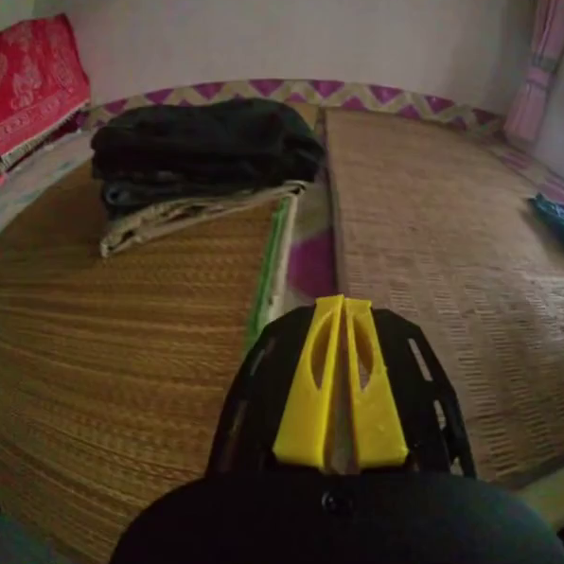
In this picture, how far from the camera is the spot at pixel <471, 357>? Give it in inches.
12.9 inches
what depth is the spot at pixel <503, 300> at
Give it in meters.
0.403 meters
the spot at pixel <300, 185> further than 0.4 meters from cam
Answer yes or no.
Yes
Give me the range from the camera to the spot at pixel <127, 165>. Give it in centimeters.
49.9 centimeters
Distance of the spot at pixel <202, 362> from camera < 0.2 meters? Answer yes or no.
No
